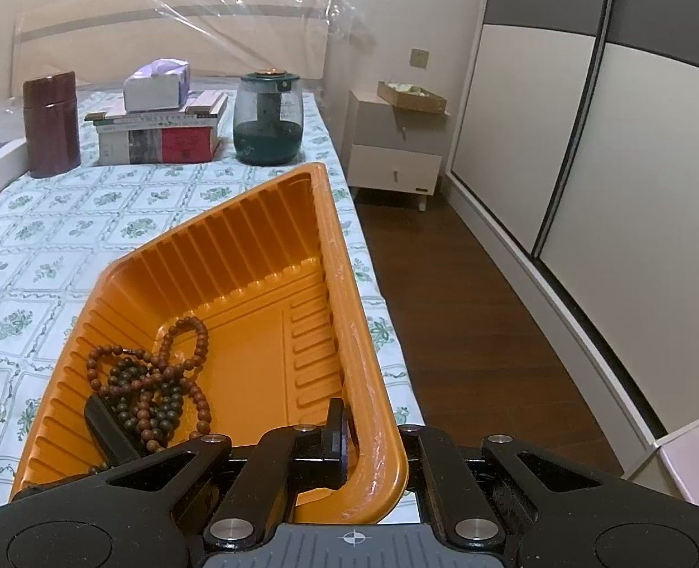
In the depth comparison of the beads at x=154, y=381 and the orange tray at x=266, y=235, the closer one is the beads.
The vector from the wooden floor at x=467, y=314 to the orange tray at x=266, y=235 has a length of 1.070 m.
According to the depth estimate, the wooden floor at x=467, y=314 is 1.282 m from the camera.
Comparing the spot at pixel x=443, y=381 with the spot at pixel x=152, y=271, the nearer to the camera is the spot at pixel x=152, y=271.
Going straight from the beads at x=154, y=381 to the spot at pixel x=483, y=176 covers 1.725 m.
